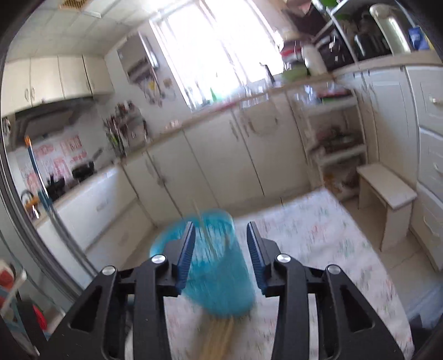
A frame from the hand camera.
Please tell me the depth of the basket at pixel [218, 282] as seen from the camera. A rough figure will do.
Approx. 0.21m.
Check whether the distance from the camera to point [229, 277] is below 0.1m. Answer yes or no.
No.
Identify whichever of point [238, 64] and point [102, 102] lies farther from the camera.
Point [102, 102].
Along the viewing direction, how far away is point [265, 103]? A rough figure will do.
Approx. 0.86m.
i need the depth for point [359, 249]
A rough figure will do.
Approx. 0.22m.
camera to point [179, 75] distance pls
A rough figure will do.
Approx. 1.48m.
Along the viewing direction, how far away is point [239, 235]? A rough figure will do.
Approx. 0.44m.
